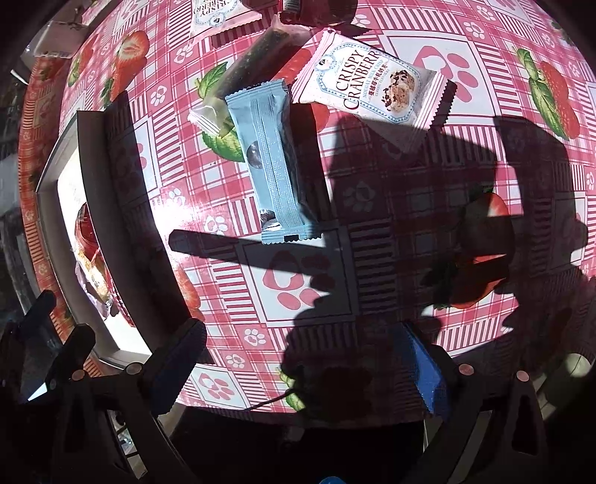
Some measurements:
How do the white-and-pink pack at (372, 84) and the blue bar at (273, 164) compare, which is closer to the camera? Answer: The white-and-pink pack is the nearer one.
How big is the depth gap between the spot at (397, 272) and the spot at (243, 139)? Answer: About 2.4 cm further away.
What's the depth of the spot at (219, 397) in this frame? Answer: Around 22.4 cm.
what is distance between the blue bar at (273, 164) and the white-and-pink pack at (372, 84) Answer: It comes to 6.8 cm.
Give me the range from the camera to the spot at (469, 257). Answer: It's 12.5 cm away.
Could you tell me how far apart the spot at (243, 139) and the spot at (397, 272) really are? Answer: About 12.4 cm, straight-line.
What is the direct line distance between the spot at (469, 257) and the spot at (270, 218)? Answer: Roughly 13.4 cm.
